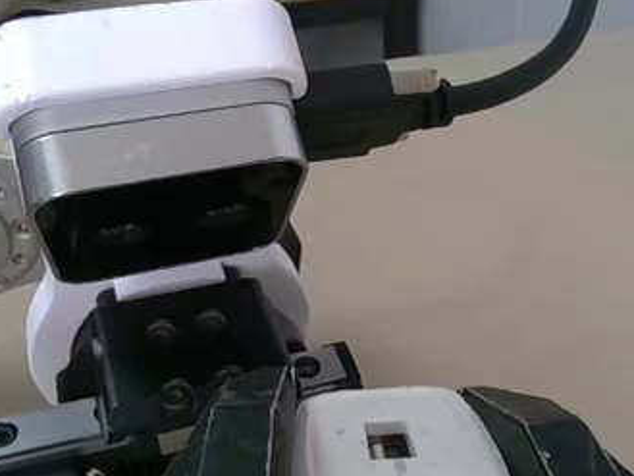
1. How much extra depth does the surface at 95,228 have over the surface at 243,399? A rough figure will do.
38 mm
2. Which is further into the scene, the surface at 411,369 or the surface at 160,201?
The surface at 411,369
3. From this vantage point, how far off is the surface at 434,87? A rough figure will do.
150 mm
4. distance camera the surface at 168,187
A rough figure will do.
113 mm
5. what depth is the surface at 236,170 at
A rough figure will do.
115 mm
